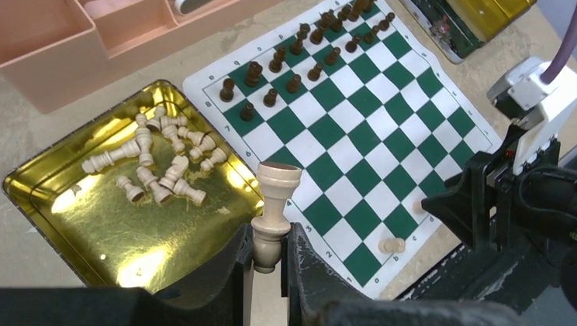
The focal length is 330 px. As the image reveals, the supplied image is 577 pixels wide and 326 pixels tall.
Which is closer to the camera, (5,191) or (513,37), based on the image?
(5,191)

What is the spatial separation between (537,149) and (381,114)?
213 mm

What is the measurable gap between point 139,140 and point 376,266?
0.971 feet

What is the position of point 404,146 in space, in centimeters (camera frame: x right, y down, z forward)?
(15.5, -2.1, 44.3)

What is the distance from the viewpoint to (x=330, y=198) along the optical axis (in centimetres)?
39.5

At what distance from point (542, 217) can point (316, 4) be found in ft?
1.248

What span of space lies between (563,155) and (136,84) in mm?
628

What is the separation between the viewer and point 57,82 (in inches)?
12.41

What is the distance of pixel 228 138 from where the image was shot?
0.384 metres

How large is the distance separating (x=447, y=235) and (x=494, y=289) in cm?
8.8

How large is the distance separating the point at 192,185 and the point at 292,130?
13.5 cm

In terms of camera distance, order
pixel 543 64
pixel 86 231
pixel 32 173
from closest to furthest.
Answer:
pixel 543 64 → pixel 32 173 → pixel 86 231

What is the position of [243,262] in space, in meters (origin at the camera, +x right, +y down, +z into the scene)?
(-0.014, 0.030, 0.099)

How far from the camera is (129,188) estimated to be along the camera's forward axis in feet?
1.071

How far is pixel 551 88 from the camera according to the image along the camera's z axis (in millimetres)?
211

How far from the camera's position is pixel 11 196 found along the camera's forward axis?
268 millimetres

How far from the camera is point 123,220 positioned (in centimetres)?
32.9

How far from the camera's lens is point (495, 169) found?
0.257 m

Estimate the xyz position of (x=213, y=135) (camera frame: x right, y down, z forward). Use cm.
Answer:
(-7.7, -2.8, 34.4)

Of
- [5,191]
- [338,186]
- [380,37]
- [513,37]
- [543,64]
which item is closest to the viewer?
[543,64]

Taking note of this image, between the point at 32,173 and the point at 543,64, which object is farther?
the point at 32,173

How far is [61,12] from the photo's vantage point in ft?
1.054

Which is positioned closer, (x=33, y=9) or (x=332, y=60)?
(x=33, y=9)
